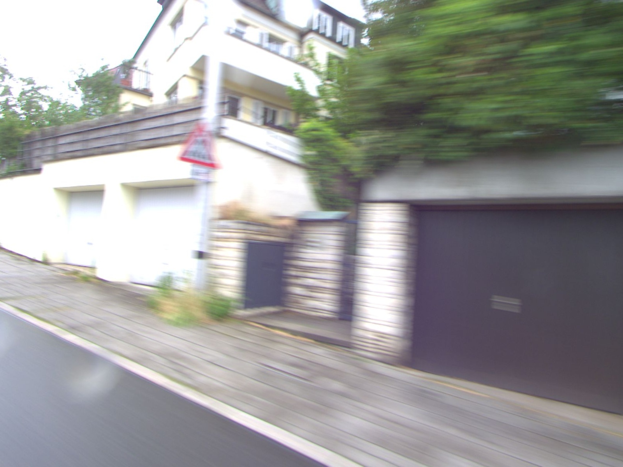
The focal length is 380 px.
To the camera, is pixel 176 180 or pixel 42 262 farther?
pixel 42 262

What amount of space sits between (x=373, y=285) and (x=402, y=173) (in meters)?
1.49

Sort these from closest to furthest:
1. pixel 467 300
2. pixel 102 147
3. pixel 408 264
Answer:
pixel 467 300 < pixel 408 264 < pixel 102 147

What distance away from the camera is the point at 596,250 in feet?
13.9

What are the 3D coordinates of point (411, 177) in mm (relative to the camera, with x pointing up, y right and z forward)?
(695, 1302, 4992)

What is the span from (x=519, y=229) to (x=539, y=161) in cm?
84

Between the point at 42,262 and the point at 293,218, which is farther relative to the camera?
the point at 42,262

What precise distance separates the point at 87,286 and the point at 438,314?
6873 millimetres

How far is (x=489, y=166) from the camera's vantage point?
4496 millimetres

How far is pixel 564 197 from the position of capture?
4.05 meters

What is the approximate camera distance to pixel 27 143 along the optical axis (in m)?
11.9

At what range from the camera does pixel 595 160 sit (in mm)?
3948

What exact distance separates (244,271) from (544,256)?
445 centimetres

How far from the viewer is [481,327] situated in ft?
15.8

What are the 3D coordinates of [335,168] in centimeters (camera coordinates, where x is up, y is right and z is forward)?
(164, 65, 1016)

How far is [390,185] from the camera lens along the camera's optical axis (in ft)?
16.9

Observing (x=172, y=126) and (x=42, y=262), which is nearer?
(x=172, y=126)

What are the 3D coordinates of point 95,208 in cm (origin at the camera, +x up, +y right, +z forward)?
(60, -554, 997)

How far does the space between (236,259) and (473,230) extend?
12.3 feet

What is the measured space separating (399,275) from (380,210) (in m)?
0.88

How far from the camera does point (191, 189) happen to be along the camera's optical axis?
803cm

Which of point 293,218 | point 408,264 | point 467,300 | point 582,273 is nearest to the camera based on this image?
point 582,273

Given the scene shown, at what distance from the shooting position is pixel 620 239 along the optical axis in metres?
4.09
